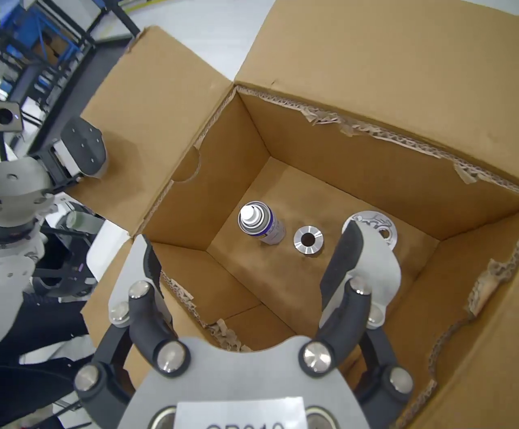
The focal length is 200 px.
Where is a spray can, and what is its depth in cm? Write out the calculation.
Position in the image: (256, 219)
Edges: (255, 237), (269, 208)
Size in pixels = √((269 − 255)² + (237 − 208)²) = 32 px
Physical size ≈ 3.9 cm
Distance from the camera = focal length × physical size ÷ size in pixels = 200 × 3.9 ÷ 32 = 24.4 cm
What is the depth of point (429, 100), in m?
0.139
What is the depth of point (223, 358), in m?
0.058
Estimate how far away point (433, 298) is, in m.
0.180
